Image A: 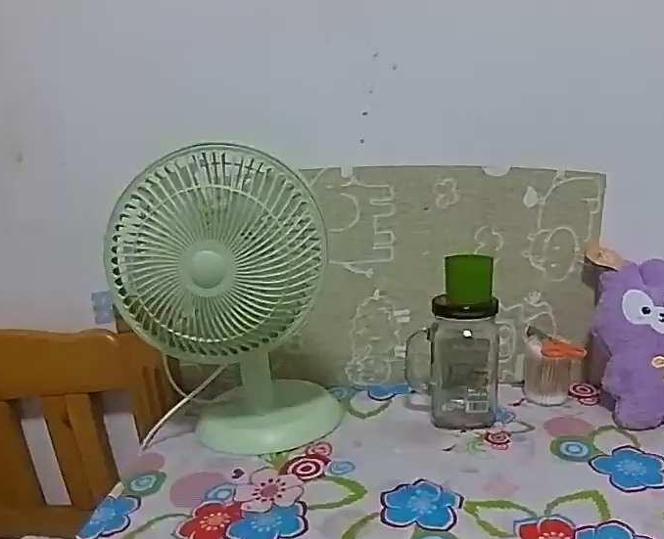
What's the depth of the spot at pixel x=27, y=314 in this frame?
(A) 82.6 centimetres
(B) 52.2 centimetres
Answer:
(A) 82.6 centimetres
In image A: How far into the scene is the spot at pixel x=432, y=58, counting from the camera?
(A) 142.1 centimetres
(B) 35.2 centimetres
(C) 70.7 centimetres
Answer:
(C) 70.7 centimetres
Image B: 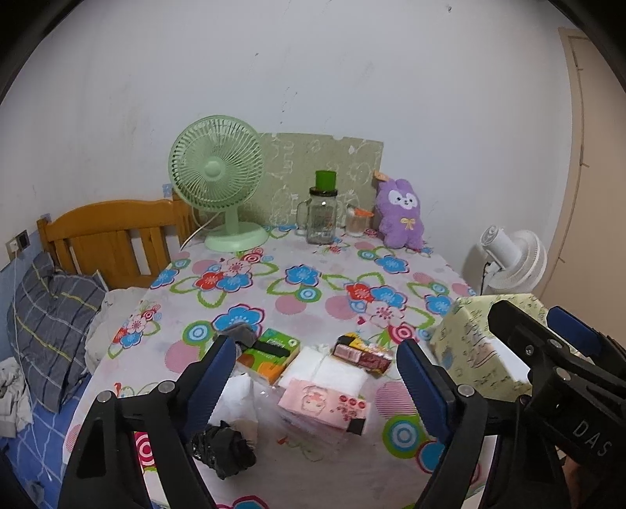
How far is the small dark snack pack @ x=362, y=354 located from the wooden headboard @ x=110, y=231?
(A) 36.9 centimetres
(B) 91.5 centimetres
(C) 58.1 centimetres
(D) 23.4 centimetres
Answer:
(B) 91.5 centimetres
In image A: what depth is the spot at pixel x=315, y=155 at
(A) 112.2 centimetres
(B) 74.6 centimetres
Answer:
(B) 74.6 centimetres
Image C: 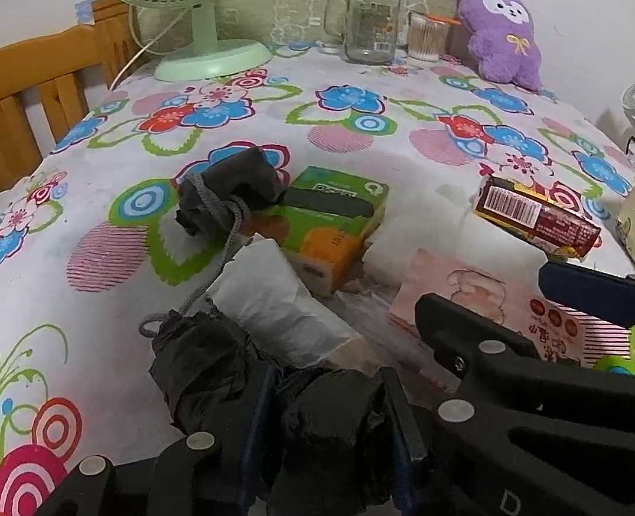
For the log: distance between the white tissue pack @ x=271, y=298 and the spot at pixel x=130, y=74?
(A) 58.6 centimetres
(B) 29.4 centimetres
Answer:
(A) 58.6 centimetres
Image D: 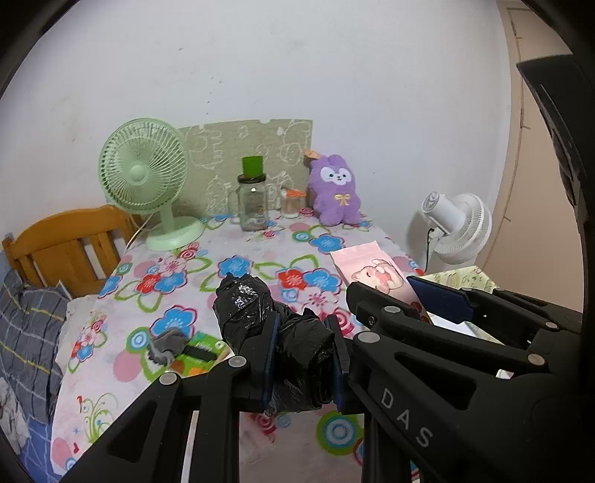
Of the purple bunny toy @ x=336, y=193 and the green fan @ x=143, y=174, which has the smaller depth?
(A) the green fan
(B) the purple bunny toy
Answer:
(A) the green fan
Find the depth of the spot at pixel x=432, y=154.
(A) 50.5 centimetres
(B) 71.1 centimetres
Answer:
(B) 71.1 centimetres
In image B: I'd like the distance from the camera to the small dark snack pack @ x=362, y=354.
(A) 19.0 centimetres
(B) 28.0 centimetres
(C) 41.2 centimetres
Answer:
(B) 28.0 centimetres
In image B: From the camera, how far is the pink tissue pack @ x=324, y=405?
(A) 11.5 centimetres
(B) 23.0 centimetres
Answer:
(B) 23.0 centimetres
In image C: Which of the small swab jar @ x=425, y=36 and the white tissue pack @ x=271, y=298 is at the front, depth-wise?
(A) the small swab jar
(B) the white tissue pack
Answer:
(B) the white tissue pack
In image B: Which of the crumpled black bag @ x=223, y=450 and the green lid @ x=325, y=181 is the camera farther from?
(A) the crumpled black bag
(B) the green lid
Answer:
(B) the green lid
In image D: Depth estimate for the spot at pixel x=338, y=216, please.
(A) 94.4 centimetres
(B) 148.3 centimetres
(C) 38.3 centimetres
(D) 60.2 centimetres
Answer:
(D) 60.2 centimetres
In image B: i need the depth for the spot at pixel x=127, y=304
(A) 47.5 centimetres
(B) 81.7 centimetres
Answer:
(A) 47.5 centimetres
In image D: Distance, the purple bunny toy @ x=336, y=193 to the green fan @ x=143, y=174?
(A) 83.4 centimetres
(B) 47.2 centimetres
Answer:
(B) 47.2 centimetres
